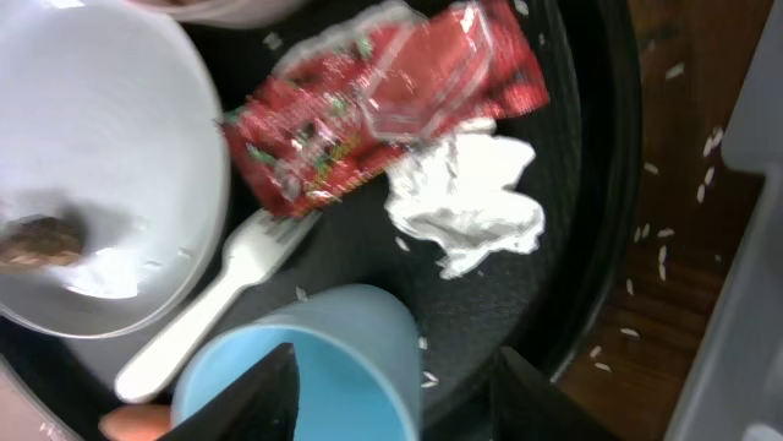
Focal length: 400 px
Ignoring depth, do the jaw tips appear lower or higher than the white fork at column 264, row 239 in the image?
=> lower
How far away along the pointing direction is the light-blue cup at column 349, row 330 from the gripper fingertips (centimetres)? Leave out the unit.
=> 2.3
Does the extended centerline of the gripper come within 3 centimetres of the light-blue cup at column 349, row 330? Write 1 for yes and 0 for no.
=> 1
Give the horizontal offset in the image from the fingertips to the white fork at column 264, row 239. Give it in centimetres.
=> left 6.1
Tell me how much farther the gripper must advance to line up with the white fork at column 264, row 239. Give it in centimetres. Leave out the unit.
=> 10.0
